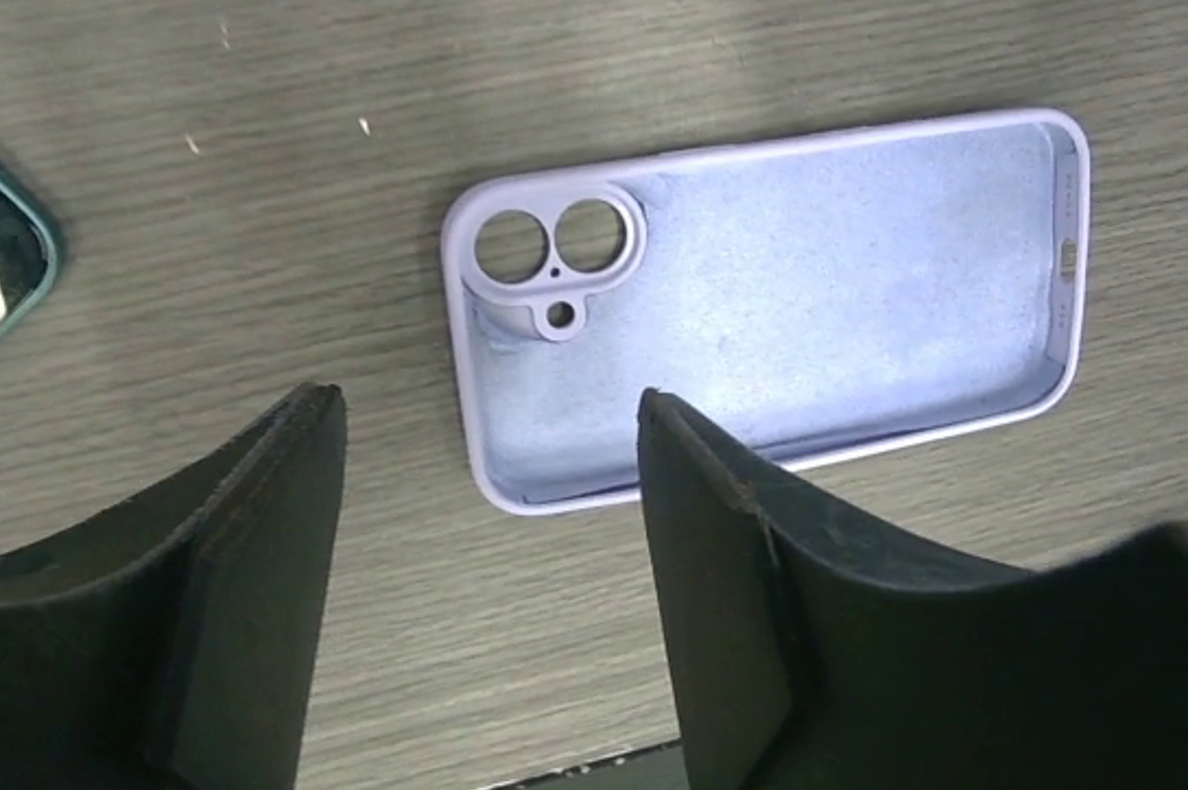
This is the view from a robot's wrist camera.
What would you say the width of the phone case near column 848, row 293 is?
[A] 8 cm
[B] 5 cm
A

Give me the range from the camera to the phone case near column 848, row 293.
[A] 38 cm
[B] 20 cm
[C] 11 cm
B

